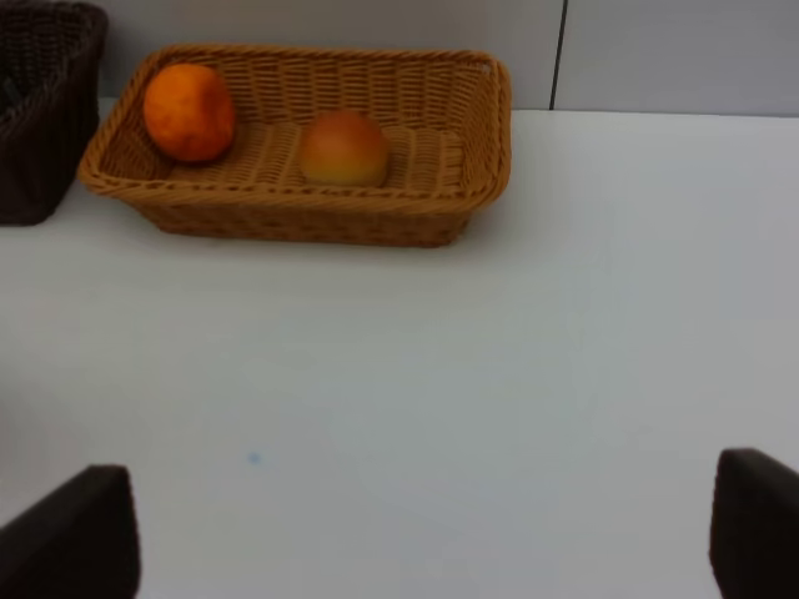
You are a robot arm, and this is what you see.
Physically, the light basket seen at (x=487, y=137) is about 11.6 in in length.
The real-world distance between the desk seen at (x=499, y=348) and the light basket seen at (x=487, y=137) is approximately 6.5 in.
